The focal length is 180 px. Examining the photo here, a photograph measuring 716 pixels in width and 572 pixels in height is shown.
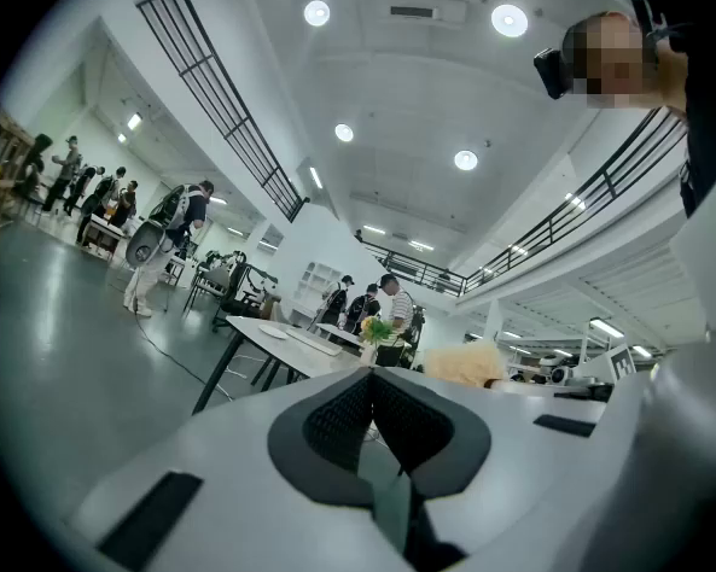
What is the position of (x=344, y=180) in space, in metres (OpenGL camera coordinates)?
(-0.534, 3.933, -6.211)

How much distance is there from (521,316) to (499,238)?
2.971 metres

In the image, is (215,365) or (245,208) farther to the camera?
(245,208)

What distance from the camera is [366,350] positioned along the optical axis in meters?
1.086

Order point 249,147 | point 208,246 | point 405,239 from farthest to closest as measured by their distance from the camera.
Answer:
point 405,239, point 208,246, point 249,147

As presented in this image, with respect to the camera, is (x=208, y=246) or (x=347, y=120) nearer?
(x=347, y=120)

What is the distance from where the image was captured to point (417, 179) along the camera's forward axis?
4.871 meters

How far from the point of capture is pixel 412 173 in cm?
473.5

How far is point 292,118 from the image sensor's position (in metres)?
3.529

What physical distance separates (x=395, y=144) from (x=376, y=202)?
107.07 inches

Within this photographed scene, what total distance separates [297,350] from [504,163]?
541.8cm

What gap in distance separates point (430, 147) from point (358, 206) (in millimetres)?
4085

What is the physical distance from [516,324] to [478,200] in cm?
369.2

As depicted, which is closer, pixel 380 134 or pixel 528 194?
pixel 528 194

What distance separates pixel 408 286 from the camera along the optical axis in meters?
5.581

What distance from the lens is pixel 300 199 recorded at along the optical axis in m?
5.284

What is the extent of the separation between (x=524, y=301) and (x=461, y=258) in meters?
4.050

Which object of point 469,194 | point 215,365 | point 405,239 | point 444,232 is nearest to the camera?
point 215,365

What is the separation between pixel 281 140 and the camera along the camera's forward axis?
3.632 m

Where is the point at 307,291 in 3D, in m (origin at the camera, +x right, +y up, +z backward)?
(-1.247, -0.136, -4.427)

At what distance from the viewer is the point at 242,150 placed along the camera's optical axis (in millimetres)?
2895

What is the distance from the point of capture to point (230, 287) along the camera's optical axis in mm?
2267

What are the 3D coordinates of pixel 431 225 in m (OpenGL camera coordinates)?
(2.827, 2.358, -6.487)
